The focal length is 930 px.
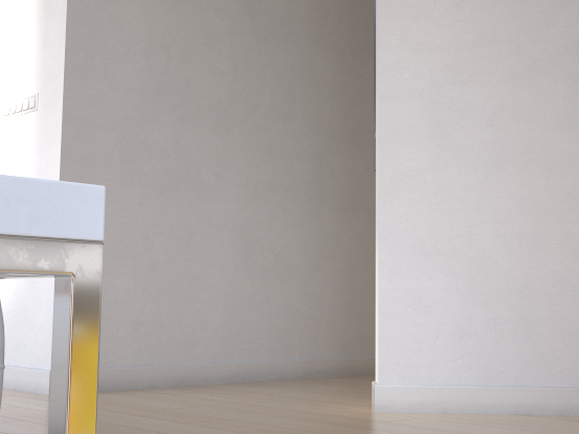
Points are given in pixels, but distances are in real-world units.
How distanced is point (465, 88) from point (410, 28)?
31cm

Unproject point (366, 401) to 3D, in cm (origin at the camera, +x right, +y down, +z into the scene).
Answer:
(31, 74, 375)

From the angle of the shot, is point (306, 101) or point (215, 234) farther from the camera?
point (306, 101)

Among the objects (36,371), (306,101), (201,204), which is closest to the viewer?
(36,371)

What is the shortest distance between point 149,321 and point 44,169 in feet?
2.70

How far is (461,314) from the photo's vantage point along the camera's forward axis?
3392 mm

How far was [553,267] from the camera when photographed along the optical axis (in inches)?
134

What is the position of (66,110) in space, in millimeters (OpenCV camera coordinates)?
(-959, -460, 3981)

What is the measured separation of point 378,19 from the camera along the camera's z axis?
3513 mm

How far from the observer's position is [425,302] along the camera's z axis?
11.2ft

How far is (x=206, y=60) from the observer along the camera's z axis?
4.54m

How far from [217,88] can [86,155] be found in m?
0.84

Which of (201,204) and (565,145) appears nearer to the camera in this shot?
(565,145)

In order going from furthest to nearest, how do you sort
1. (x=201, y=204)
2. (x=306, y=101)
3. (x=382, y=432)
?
(x=306, y=101)
(x=201, y=204)
(x=382, y=432)

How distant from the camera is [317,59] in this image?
16.7 feet

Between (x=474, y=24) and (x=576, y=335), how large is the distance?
3.97 feet

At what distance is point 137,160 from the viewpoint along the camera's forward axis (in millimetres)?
4221

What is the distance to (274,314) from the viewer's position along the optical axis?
4.75m

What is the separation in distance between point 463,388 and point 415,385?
172 millimetres

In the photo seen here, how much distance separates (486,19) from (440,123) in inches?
17.4

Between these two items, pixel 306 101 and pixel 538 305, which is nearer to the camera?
pixel 538 305

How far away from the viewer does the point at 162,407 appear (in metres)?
3.43

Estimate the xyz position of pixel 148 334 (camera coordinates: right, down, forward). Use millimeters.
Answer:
(-638, 529, 4208)
